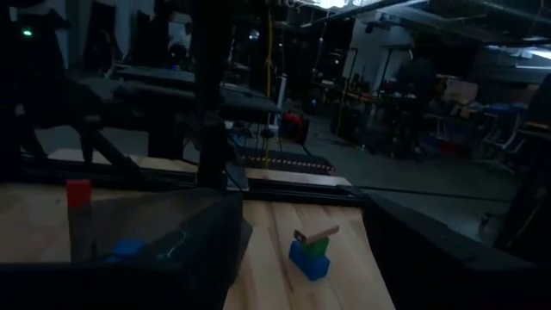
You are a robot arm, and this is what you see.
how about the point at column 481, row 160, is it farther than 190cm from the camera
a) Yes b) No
a
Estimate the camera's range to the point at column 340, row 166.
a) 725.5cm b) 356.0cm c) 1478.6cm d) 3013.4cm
b
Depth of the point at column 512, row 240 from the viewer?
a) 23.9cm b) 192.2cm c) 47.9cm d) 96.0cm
b
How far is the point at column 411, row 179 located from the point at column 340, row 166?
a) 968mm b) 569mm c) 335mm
a
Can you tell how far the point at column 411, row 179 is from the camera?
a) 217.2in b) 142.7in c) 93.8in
b
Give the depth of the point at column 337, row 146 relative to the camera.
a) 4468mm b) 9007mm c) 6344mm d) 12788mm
a
